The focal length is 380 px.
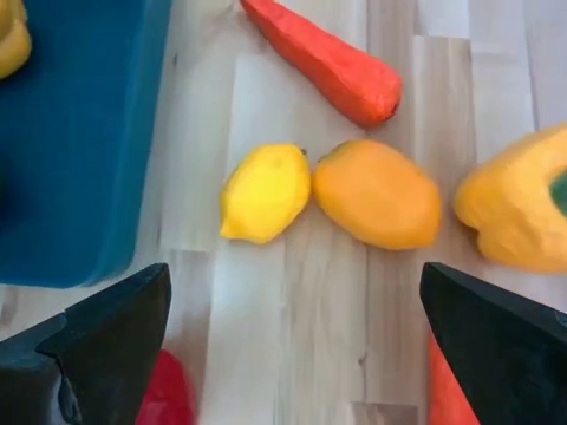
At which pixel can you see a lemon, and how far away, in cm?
(266, 191), 21.4 cm

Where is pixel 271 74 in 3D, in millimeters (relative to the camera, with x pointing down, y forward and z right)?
(-100, 279, -10)

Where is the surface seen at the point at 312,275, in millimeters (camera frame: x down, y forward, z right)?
(41, 248, 18)

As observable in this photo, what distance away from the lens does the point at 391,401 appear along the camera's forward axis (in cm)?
23.4

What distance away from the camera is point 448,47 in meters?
0.295

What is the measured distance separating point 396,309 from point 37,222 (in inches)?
9.46

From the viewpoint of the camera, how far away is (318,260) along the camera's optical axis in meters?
0.251

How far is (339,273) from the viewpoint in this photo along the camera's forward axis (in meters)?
0.250

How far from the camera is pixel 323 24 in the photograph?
292 millimetres

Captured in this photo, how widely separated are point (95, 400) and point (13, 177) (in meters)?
0.241

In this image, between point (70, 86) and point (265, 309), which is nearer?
point (265, 309)

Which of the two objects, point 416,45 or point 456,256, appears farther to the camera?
point 416,45

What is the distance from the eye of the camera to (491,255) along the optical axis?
23.4cm

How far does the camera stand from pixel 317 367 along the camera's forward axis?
235 millimetres

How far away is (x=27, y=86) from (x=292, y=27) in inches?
7.60

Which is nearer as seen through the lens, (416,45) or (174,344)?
(174,344)

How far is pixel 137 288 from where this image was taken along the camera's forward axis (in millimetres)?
86

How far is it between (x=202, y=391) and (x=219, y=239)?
0.307ft
